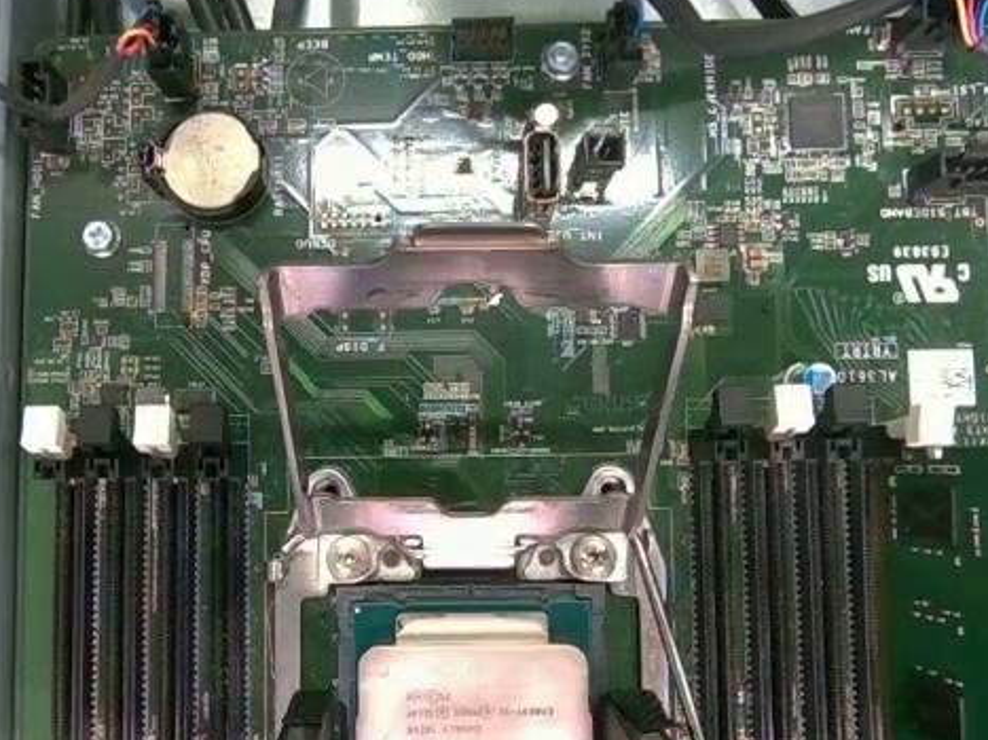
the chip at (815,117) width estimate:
1 centimetre
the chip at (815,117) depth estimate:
17 centimetres
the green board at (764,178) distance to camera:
17 centimetres
